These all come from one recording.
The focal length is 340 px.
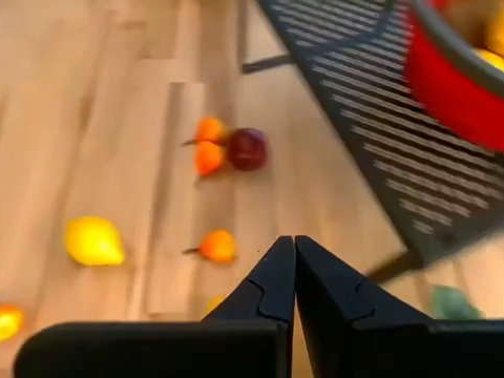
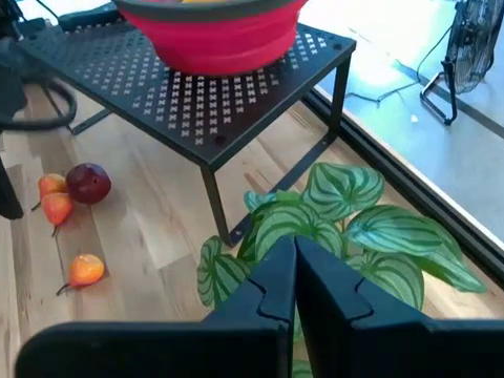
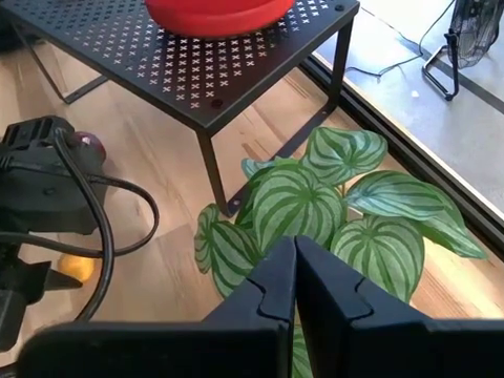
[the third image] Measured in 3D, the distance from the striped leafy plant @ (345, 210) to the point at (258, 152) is 22.3 cm.
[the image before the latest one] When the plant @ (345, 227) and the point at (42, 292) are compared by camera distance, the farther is the point at (42, 292).
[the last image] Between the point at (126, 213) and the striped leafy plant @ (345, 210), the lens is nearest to the striped leafy plant @ (345, 210).
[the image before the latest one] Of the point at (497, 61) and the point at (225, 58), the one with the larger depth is the point at (497, 61).
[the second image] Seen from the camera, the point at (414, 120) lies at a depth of 169.4 cm.
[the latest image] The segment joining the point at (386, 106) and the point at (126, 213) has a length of 155.6 cm.
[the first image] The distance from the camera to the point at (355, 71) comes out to 27.1 cm.
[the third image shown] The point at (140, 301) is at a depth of 31.2 cm.
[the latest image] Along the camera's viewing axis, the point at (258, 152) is 40.6 cm out.
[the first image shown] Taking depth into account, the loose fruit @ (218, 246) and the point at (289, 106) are 20.5 cm apart.
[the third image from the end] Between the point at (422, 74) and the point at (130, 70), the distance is 35.7 cm.
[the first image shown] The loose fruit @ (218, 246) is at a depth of 32.2 cm.
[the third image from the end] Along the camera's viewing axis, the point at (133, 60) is 45.2 cm out.
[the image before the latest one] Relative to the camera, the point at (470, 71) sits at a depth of 161.0 cm.
